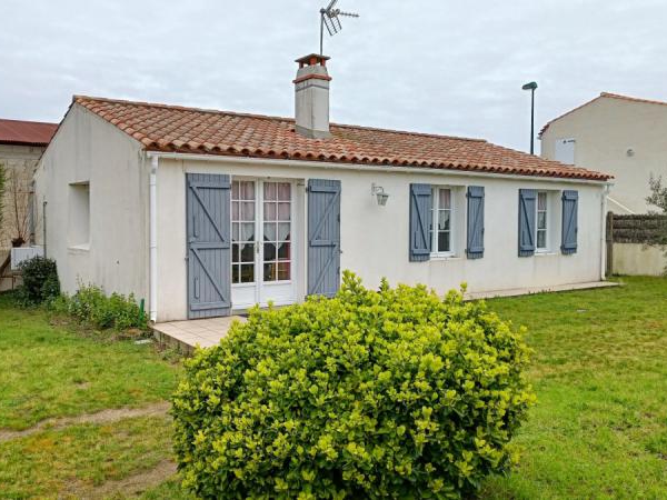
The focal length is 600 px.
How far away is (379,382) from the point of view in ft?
8.77

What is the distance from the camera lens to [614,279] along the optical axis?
15485mm

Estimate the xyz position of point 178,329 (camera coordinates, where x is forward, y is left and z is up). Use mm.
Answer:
(7677, 1992, -1020)

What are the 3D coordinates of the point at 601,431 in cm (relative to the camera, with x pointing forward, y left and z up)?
(447, -194, -132)

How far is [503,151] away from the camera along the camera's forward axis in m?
14.8

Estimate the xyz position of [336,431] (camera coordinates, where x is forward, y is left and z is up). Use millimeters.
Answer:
(2577, -11, -774)

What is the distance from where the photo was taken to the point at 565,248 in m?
13.7

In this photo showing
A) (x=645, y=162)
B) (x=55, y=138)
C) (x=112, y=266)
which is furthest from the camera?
(x=645, y=162)

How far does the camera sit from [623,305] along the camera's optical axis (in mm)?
11174

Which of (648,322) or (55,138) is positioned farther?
(55,138)

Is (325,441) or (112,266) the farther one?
(112,266)

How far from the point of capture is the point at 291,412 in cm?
267

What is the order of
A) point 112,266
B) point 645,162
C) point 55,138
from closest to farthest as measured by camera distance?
point 112,266, point 55,138, point 645,162

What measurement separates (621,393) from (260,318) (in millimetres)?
3692

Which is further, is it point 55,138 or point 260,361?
point 55,138

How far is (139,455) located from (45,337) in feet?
15.2

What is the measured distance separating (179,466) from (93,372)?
12.0 feet

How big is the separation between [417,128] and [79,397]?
41.1 ft

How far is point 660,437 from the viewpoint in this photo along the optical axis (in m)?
4.33

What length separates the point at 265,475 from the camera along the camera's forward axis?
8.64 feet

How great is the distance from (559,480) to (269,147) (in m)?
6.63

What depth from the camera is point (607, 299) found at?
1189 cm

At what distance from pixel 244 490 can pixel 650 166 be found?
1979 centimetres
